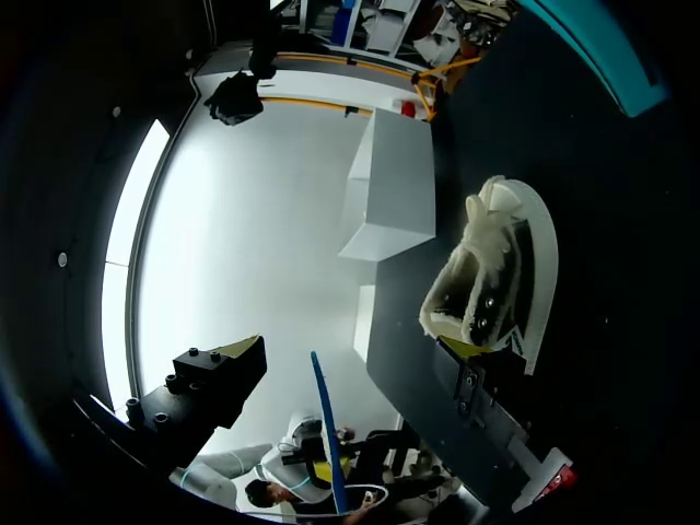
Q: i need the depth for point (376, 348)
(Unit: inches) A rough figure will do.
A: approx. 26in
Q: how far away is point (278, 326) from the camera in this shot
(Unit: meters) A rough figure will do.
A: approx. 1.53m
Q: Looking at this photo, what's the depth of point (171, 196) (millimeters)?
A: approx. 1482mm
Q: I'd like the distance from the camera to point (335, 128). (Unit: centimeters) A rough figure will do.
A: approx. 174cm
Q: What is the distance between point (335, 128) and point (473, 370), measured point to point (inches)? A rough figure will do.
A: approx. 80in
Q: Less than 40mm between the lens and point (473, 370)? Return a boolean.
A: false
